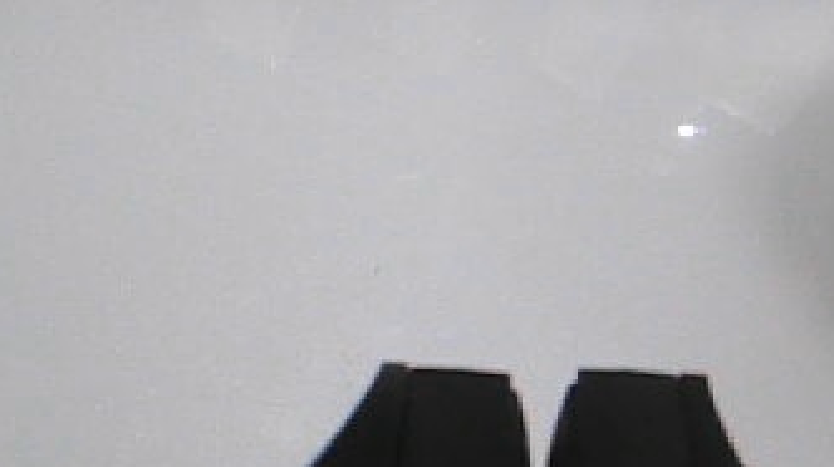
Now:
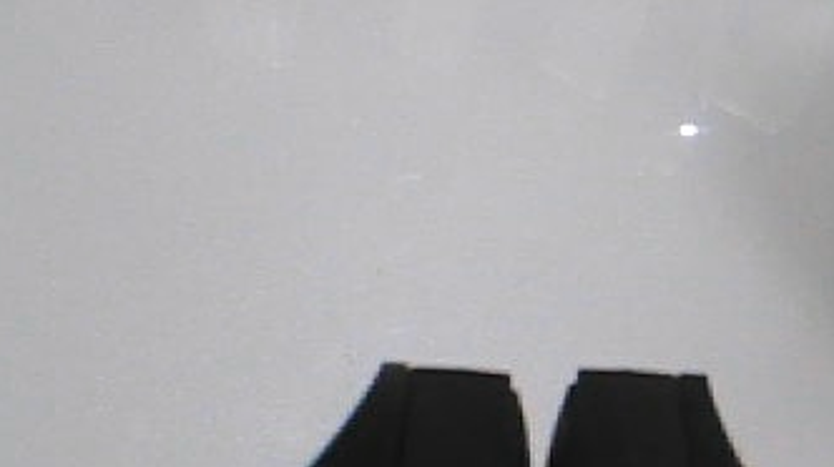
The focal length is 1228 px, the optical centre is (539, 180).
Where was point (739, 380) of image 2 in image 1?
[738, 379]
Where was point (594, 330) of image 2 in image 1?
[592, 329]
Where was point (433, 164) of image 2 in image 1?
[430, 164]
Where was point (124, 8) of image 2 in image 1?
[122, 8]
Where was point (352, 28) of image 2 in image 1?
[350, 28]
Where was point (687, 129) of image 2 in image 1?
[685, 129]
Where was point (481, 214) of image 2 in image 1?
[478, 214]
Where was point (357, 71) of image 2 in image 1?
[355, 71]
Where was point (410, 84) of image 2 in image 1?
[408, 84]
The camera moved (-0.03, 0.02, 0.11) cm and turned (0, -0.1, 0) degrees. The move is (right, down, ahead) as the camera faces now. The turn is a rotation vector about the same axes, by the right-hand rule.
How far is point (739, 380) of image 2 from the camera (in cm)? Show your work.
Same point in image 1: (738, 379)
Lens distortion: small
Without the rotation = (738, 379) rotated by (0, 0.1, 0) degrees = (740, 379)
Parallax in x = 740 - 739 = 1 px, too small to triangulate
Depth ~ 42.7 cm
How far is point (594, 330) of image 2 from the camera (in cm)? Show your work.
Same point in image 1: (592, 329)
Lens distortion: small
Without the rotation = (592, 329) rotated by (0, 0.1, 0) degrees = (594, 329)
Parallax in y = 329 - 330 = -1 px, too small to triangulate
Depth ~ 44.3 cm
